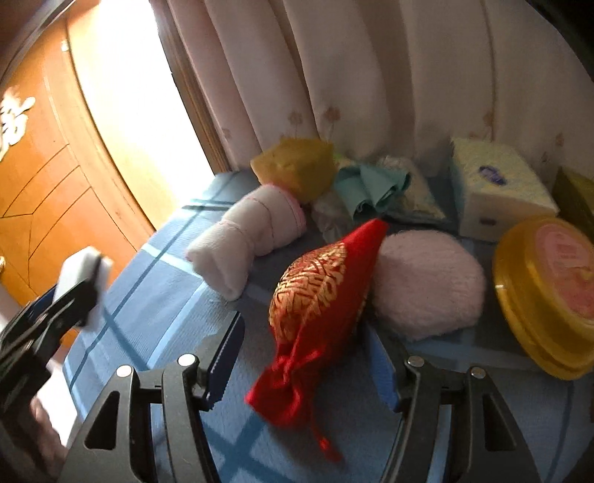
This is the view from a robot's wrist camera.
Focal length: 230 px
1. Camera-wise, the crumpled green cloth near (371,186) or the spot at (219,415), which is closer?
The spot at (219,415).
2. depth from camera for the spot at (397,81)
0.169 m.
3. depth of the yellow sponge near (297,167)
0.172 m.
